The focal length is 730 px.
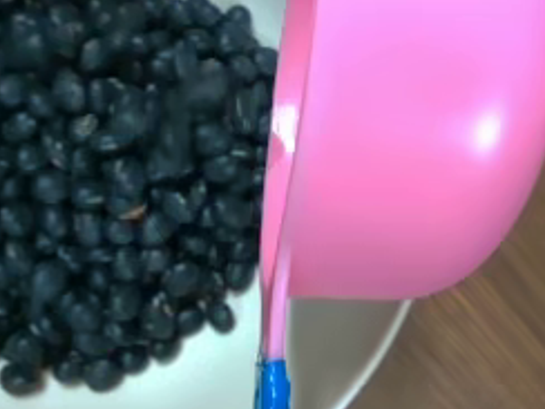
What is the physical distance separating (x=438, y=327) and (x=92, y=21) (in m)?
0.175

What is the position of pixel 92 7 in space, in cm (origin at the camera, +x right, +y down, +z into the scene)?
(-4.8, -5.3, 19.6)

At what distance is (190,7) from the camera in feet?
0.666

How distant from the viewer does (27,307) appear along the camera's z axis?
7.41 inches

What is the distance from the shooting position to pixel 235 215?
0.198m

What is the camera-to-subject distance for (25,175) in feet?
0.609

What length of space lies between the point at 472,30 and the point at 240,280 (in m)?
0.139

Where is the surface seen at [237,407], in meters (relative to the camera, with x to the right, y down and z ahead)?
(-0.008, 0.049, 0.173)

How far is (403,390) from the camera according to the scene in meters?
0.279

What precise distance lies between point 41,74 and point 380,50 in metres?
0.135

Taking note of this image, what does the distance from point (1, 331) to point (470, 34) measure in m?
0.153

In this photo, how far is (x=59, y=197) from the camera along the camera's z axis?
186mm

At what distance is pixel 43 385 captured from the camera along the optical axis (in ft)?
0.635

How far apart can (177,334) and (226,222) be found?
1.40 inches

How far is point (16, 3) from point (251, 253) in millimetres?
92

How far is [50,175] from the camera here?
18.5 cm

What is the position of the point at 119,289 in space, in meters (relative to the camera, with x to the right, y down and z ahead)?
(-0.040, 0.022, 0.189)

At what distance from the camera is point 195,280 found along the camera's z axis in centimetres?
19.9
